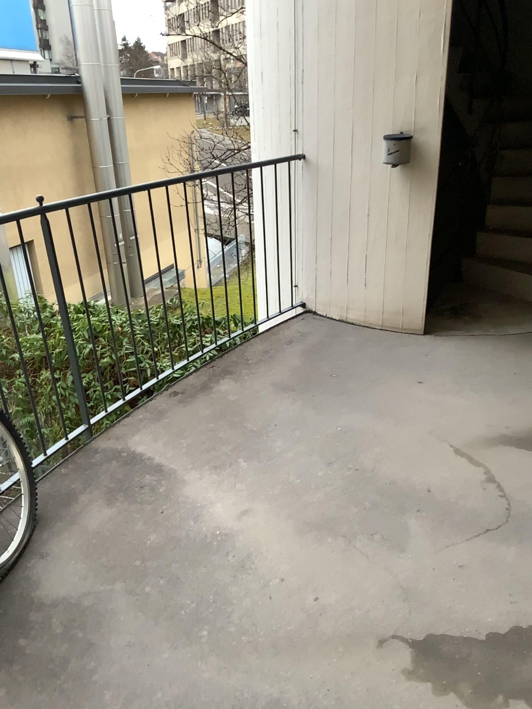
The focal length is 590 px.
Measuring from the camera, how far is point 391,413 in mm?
2750

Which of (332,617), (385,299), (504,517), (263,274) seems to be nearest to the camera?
(332,617)

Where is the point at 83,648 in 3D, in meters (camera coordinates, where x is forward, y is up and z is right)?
(1.60, -0.82, -0.49)

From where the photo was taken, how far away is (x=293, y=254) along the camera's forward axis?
13.5 feet

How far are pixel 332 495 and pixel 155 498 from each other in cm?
66

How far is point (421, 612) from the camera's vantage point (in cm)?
168

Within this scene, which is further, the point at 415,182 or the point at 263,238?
the point at 263,238

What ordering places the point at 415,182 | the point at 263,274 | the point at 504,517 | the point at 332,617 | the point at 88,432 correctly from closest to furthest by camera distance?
the point at 332,617, the point at 504,517, the point at 88,432, the point at 415,182, the point at 263,274

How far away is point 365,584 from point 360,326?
2177 millimetres

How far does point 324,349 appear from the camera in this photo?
3445 millimetres

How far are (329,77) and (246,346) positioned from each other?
162cm

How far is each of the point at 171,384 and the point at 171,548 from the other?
120 centimetres

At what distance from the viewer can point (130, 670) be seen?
1.53m

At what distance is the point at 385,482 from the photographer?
89.1 inches

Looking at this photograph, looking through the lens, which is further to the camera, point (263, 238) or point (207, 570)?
point (263, 238)

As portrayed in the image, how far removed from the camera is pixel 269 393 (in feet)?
9.68

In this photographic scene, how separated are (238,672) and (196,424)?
129 centimetres

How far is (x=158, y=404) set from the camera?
9.34ft

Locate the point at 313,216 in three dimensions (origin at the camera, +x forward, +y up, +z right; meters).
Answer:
(3.76, 0.83, 0.31)

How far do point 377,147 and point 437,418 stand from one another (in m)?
1.61

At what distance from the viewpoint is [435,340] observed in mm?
3533

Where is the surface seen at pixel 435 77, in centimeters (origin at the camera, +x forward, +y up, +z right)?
(312, 143, 90)

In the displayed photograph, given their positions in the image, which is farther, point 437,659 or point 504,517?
point 504,517
